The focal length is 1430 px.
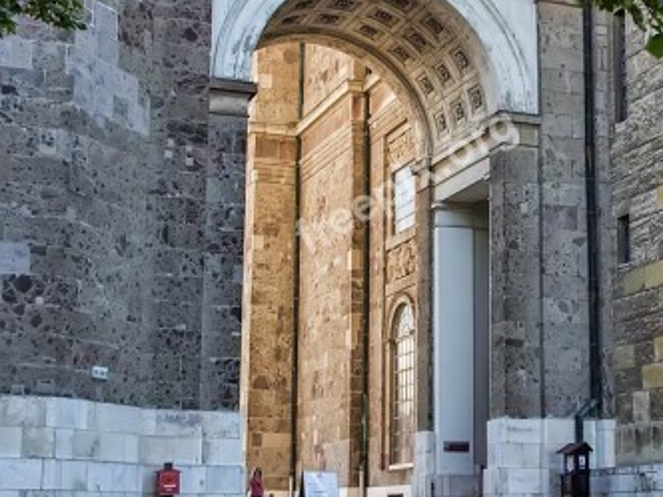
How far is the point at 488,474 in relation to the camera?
2250cm

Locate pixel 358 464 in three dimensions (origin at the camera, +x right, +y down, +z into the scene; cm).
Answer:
(58, 456, 3021)

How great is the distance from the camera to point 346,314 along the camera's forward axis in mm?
31306

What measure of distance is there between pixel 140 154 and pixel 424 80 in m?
7.28

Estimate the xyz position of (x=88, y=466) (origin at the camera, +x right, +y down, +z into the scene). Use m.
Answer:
(-3.09, 2.79, 18.60)

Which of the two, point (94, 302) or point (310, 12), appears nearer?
point (94, 302)

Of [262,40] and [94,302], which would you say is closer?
[94,302]

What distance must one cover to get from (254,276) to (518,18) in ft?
44.4

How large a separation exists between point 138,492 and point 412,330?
1002 cm

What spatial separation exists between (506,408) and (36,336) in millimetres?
7880

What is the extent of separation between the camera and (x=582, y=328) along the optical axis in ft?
75.2

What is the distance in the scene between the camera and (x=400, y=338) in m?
29.2

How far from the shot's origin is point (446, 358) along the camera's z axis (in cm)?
2543

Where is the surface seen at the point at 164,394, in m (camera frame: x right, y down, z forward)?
(-2.33, 2.05, 20.34)

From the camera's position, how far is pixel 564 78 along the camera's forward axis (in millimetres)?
23615

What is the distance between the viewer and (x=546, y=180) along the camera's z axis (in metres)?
23.1

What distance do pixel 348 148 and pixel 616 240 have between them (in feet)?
32.6

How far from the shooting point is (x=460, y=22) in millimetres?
23503

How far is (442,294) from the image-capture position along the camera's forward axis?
25.7m

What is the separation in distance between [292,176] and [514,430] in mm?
14684

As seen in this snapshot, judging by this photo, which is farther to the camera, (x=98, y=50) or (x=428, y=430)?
(x=428, y=430)
